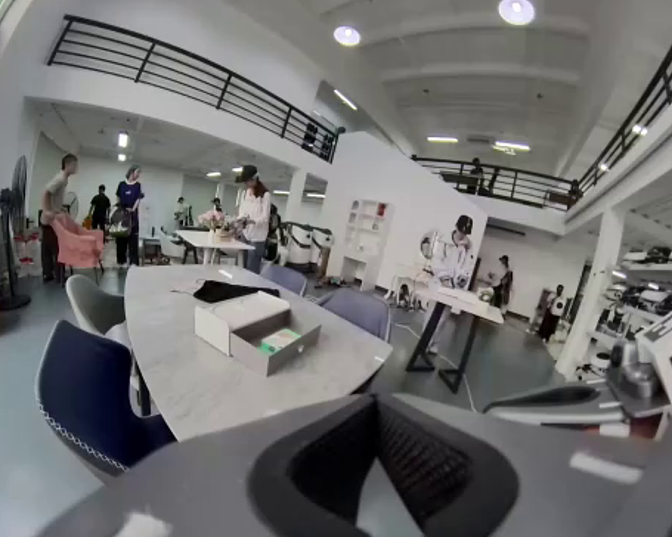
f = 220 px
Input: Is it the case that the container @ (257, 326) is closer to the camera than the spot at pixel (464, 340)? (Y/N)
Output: Y
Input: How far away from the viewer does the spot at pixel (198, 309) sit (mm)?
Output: Its depth is about 529 mm.
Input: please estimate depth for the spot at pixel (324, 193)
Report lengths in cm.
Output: Around 549.5 cm.
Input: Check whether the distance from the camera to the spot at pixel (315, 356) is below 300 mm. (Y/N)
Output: N
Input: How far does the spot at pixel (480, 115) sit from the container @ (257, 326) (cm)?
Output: The distance is about 650.6 cm.
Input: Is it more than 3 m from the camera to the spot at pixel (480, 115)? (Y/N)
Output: Y
